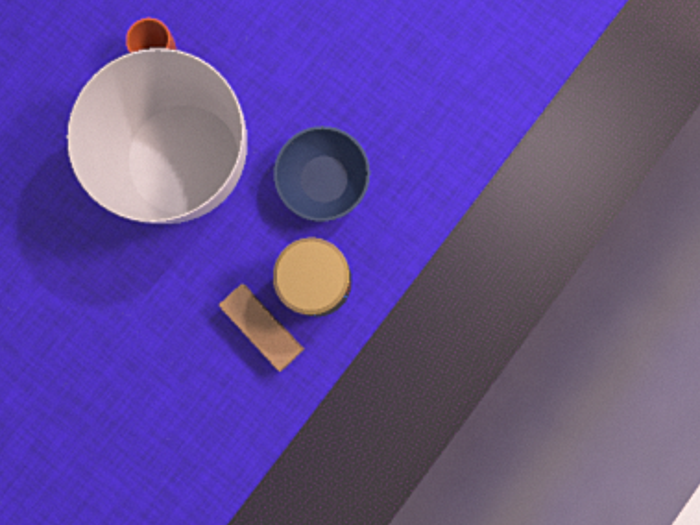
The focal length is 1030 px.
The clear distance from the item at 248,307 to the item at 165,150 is 82mm.
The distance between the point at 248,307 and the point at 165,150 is 198mm.
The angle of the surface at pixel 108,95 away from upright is 7 degrees.
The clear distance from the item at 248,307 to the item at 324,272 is 21mm.
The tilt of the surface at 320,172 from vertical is 90 degrees.
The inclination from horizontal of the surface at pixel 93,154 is 82 degrees.
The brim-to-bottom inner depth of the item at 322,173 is 41mm.
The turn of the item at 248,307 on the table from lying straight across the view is 47 degrees.
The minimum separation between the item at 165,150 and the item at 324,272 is 79mm.
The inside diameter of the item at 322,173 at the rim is 94mm.
